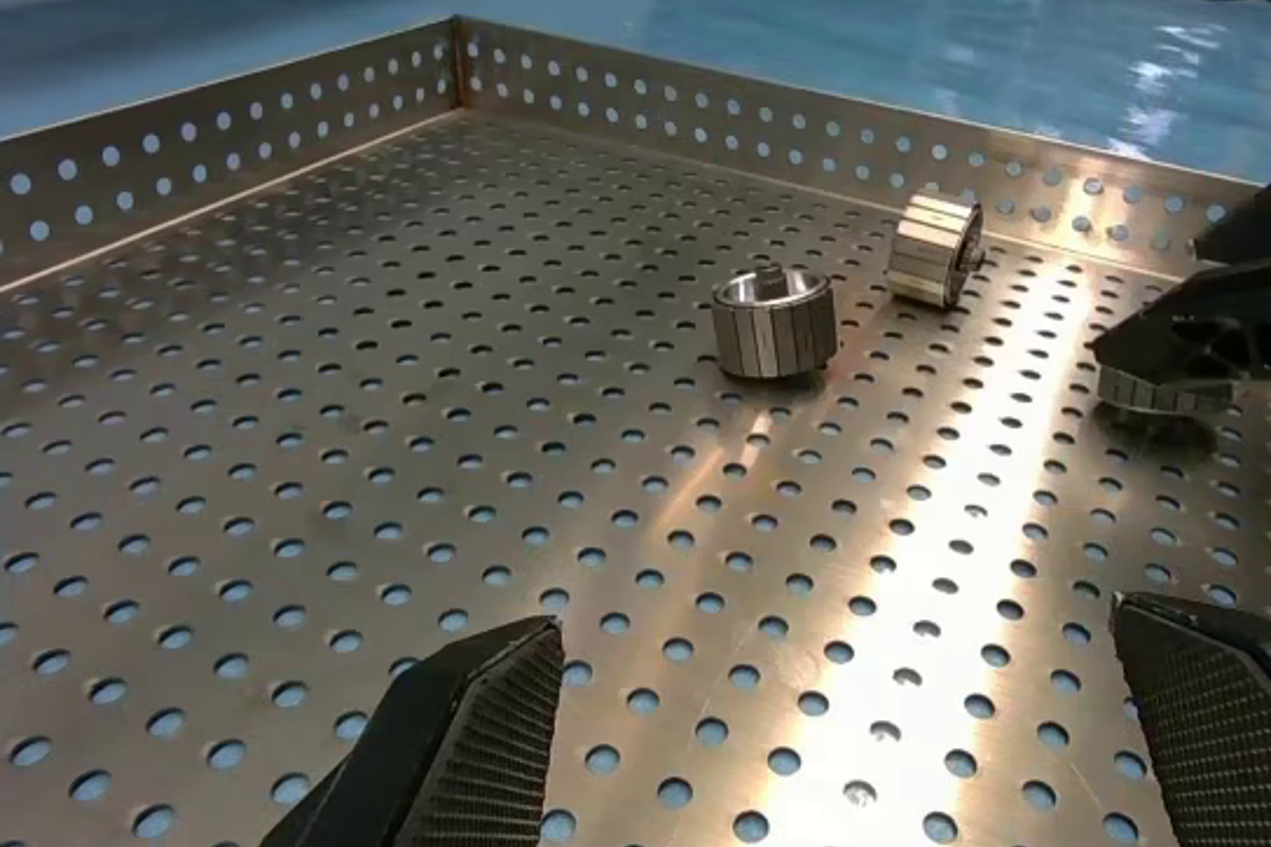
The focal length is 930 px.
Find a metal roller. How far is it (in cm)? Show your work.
Location: (773, 312)
Edges: (714, 326), (833, 316)
Apparent size = √((833 − 714)² + (326 − 316)²) = 119 px
Physical size ≈ 3.6 cm
Distance = focal length × physical size / apparent size = 930 × 3.6 / 119 = 28.1 cm
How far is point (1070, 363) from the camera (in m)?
0.305
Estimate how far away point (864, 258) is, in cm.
35.7
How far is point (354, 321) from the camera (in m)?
0.289
